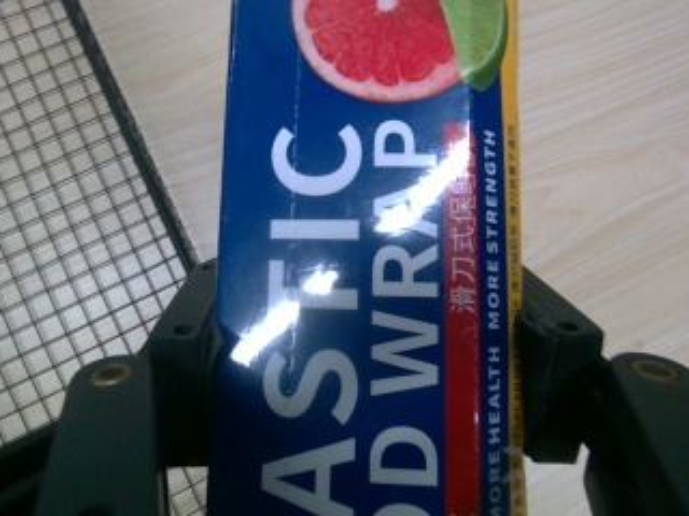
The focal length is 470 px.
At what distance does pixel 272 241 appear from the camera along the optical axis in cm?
7.2

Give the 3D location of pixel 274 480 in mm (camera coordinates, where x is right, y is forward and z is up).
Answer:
(-10, 67, -32)

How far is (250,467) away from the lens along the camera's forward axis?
6.8cm

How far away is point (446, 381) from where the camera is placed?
0.069 meters

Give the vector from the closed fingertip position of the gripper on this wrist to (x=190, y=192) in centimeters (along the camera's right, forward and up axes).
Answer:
(-9.0, 15.0, 4.5)

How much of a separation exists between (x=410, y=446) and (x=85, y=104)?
0.897 feet

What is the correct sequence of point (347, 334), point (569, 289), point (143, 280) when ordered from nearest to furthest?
1. point (347, 334)
2. point (143, 280)
3. point (569, 289)

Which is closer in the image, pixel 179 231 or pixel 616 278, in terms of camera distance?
pixel 179 231

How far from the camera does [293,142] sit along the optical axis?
0.073 m

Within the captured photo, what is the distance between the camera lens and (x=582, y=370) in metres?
0.069

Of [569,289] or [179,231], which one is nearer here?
[179,231]

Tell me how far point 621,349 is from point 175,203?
0.923ft

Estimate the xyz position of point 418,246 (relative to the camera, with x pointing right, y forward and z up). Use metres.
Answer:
(0.011, 0.071, 0.002)

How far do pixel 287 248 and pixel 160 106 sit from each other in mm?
235

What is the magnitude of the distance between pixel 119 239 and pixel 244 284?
0.215m

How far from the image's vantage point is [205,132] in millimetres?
269

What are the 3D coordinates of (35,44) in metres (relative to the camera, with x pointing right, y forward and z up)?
(-0.179, 0.256, 0.124)

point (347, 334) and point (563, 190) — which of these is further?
point (563, 190)

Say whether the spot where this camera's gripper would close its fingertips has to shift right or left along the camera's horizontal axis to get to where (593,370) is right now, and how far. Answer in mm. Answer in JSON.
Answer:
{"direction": "right", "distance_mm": 34}

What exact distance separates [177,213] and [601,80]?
0.280 m

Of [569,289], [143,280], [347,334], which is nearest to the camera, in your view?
[347,334]

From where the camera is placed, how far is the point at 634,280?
30.2 cm

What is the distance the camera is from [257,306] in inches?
2.78

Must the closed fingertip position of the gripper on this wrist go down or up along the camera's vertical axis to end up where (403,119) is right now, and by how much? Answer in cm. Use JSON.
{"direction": "up", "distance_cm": 2.9}

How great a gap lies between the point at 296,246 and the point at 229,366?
2.1cm

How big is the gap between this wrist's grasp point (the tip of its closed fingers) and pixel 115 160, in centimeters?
20.6

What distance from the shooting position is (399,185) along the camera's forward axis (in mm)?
72
